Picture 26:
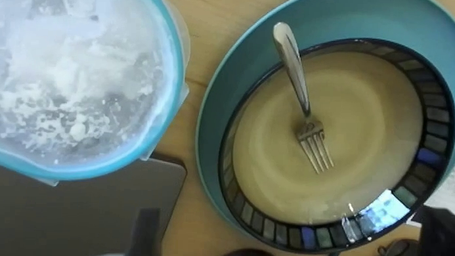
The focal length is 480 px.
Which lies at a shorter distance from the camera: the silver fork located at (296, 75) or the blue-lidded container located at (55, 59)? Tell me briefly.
Closer: the blue-lidded container

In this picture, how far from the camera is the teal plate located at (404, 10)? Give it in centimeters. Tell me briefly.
Roughly 42.4 cm.

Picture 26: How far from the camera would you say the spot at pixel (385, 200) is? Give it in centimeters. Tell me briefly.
Roughly 45.8 cm.

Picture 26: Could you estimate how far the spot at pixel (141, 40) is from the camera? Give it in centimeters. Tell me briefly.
About 32.3 cm.

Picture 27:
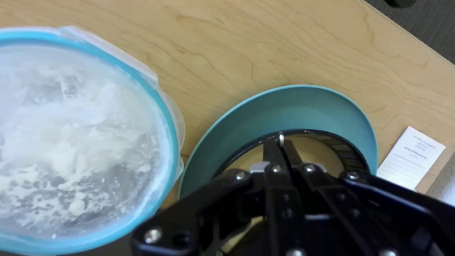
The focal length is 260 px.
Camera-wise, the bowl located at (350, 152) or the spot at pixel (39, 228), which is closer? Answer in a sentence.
That would be the spot at pixel (39, 228).

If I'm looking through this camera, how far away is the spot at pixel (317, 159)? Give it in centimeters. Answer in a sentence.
It's about 31.5 cm away.

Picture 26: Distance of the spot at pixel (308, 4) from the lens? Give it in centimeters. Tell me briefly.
Maybe 40.2 cm.

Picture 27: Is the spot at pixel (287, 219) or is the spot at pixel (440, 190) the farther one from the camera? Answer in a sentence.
I'd go with the spot at pixel (440, 190).

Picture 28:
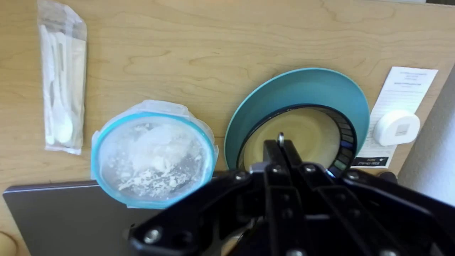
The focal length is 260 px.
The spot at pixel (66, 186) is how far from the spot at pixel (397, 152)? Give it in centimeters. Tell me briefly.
Just about 63.1 cm.

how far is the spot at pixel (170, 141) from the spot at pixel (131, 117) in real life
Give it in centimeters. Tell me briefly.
Around 6.2 cm, point to point.

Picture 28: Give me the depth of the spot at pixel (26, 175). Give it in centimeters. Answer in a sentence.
I'd estimate 42.1 cm.

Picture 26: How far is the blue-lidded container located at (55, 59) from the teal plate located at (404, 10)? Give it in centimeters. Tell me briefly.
roughly 28.7 cm

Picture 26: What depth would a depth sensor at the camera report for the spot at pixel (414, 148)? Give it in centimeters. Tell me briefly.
Estimated at 44.5 cm.

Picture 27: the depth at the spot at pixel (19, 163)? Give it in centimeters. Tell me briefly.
Around 17.8 cm.

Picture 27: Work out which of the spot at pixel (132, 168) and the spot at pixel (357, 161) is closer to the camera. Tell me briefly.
The spot at pixel (132, 168), it seems.

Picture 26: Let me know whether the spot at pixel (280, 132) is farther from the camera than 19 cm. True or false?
true

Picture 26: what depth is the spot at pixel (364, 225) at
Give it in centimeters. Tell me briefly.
Depth: 45.5 cm.

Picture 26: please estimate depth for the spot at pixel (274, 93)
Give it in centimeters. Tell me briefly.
Approximately 42.1 cm.

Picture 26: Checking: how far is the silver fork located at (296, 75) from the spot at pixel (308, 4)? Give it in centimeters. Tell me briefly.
About 7.1 cm, straight-line.

